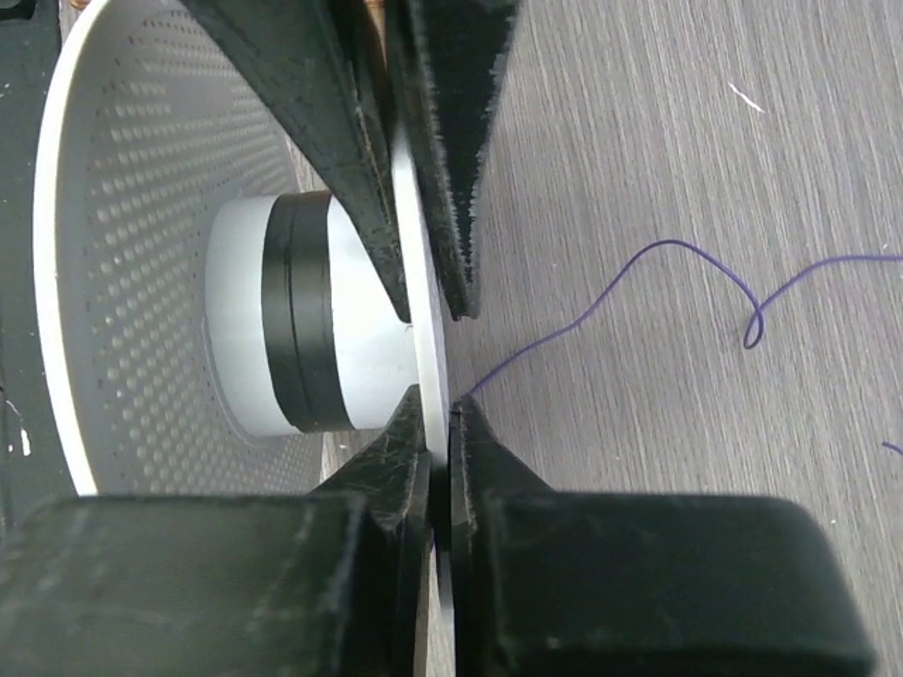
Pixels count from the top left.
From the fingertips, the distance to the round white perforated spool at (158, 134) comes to 9.6 cm.
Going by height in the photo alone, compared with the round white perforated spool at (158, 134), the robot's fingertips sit lower.
